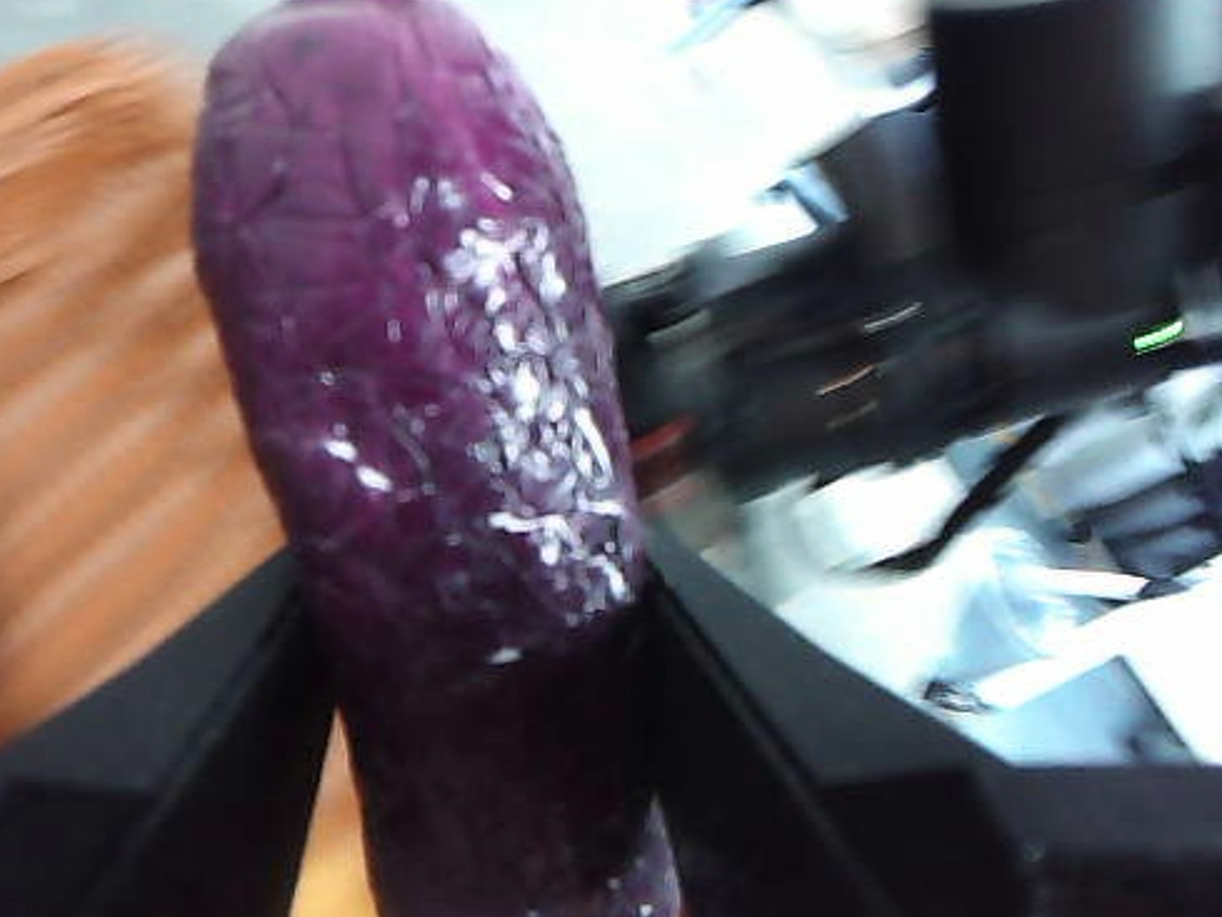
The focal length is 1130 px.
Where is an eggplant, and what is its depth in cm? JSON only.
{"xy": [416, 396], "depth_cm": 9.3}
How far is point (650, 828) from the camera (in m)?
0.115
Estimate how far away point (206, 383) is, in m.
0.408
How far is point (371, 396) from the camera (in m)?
0.093
